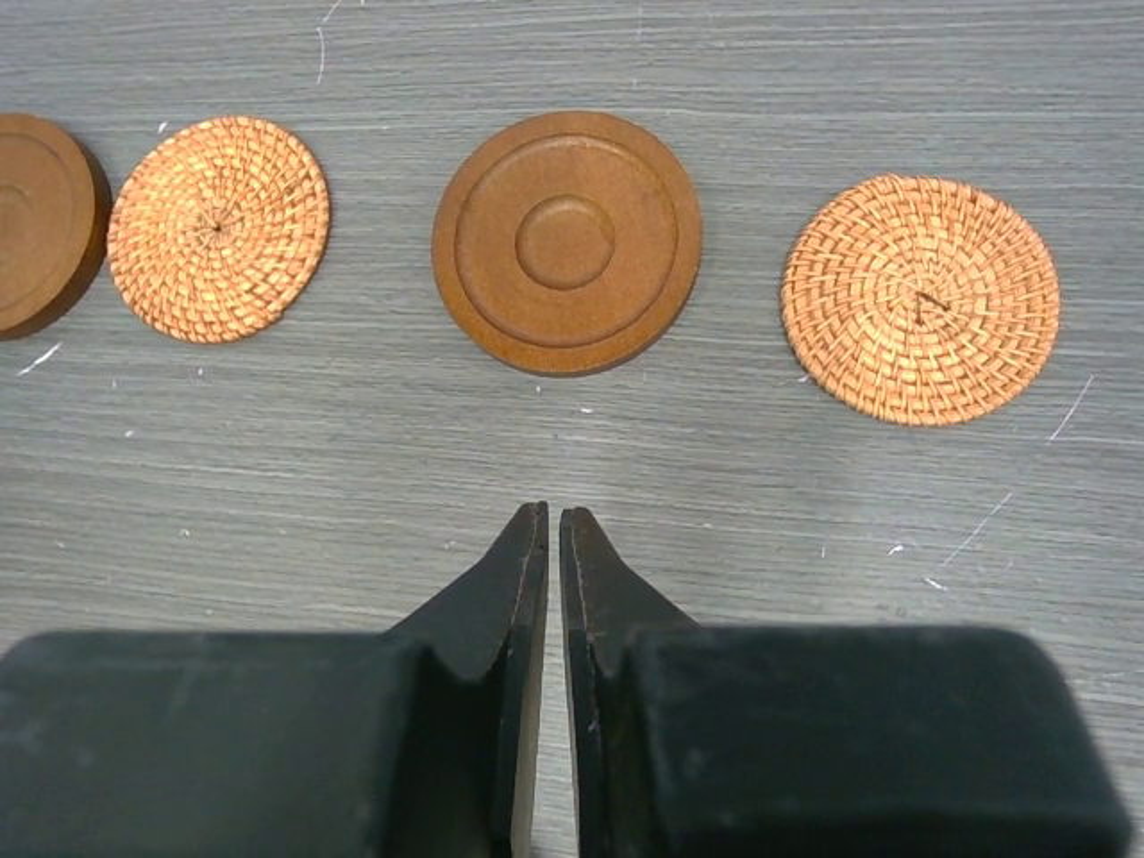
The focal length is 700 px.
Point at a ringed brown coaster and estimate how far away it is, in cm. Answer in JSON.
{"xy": [569, 227], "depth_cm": 28.5}
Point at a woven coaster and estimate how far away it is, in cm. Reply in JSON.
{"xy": [919, 286], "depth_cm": 26.1}
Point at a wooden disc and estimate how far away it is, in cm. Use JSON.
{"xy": [54, 186], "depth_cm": 32.3}
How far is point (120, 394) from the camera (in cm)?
31.3
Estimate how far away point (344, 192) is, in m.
0.310
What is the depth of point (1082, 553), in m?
0.247
